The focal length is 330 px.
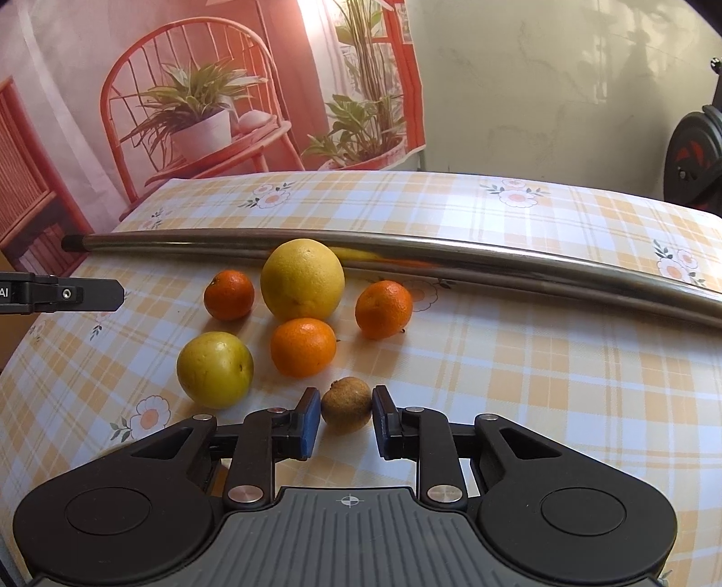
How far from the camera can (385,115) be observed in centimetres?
93.4

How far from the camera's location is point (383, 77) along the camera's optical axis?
859 mm

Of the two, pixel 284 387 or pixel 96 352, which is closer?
pixel 284 387

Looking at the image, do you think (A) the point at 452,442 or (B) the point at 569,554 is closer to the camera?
(B) the point at 569,554

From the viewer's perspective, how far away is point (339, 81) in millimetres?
786

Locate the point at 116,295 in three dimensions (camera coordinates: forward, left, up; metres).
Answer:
(0.155, 0.137, 0.001)

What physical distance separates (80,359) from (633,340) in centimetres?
47.4

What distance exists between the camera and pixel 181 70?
1.718 feet

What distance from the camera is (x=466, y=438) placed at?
0.084 m

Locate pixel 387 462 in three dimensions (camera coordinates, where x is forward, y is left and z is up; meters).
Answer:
(0.158, -0.015, -0.086)

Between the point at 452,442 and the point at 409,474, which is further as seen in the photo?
the point at 409,474

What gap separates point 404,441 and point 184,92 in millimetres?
764

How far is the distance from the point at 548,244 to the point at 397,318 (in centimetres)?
15.4

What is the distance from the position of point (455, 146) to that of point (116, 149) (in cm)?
111.5

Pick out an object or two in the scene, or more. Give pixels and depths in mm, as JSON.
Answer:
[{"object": "large yellow citrus", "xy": [303, 280], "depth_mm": 198}, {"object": "yellow-green fruit", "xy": [215, 369], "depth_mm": 173}, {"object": "table", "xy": [543, 361], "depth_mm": 178}, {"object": "small brown fruit", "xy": [347, 404], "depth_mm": 136}]

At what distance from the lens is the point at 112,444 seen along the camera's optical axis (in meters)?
0.182

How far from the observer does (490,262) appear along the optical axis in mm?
211

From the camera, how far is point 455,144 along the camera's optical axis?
1173 millimetres
